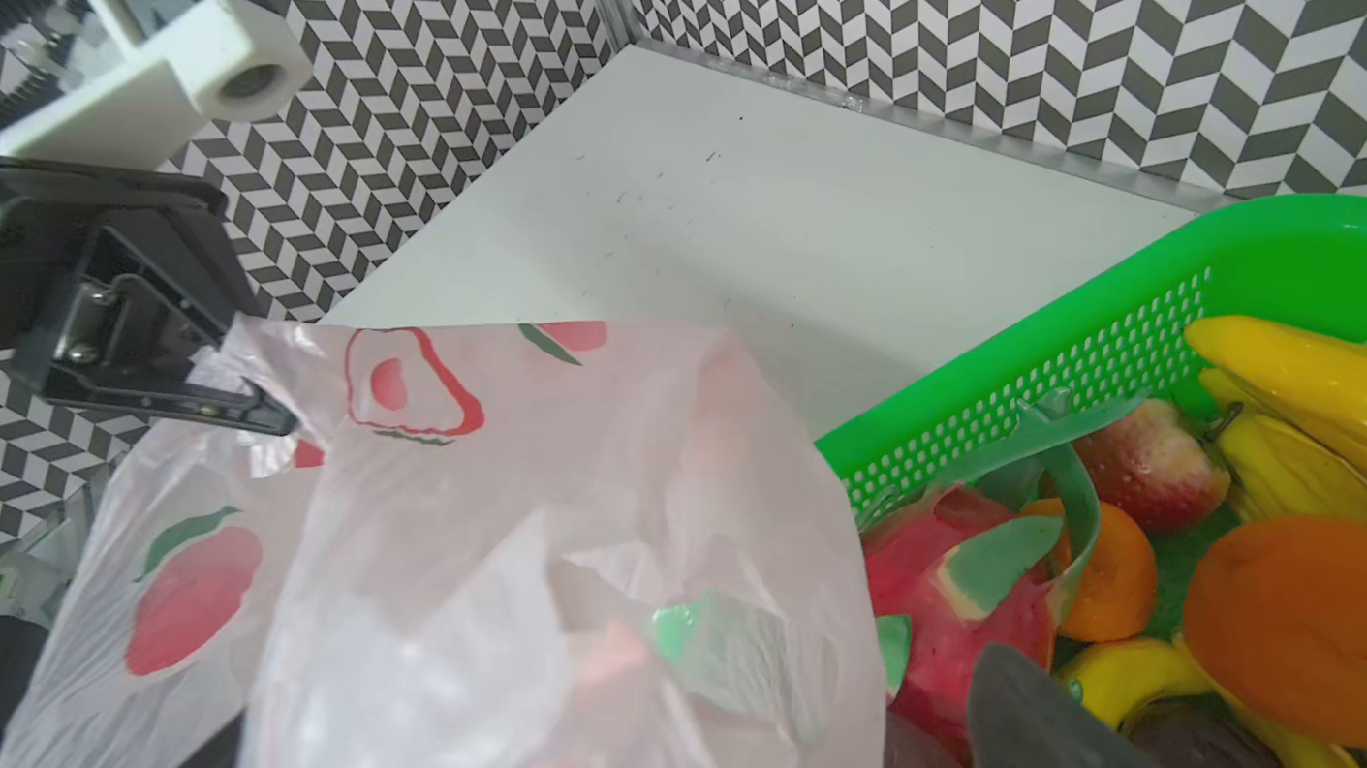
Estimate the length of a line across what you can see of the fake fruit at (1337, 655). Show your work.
Real size ≈ 7.2 cm
Opposite edges: (1320, 741), (1364, 524)
Size in pixels = √((1364 - 1320)² + (741 - 524)²) = 221 px
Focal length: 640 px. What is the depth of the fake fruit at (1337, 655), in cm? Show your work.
Depth = focal length · real size / size in pixels = 640 · 7.2 / 221 = 20.9 cm
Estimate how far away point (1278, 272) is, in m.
0.289
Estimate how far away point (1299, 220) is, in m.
0.282
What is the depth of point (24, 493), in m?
0.641
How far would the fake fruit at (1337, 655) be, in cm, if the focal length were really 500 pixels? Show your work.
Depth = focal length · real size / size in pixels = 500 · 7.2 / 221 = 16.3 cm
